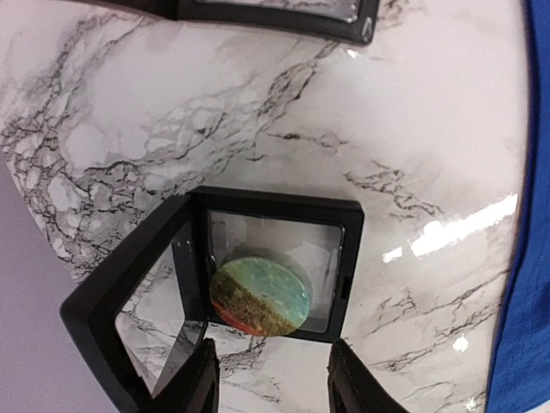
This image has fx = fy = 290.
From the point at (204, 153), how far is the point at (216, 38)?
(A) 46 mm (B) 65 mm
A
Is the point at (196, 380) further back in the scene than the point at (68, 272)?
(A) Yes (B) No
B
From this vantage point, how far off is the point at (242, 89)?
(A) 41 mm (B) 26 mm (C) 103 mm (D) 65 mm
C
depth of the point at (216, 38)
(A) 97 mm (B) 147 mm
A
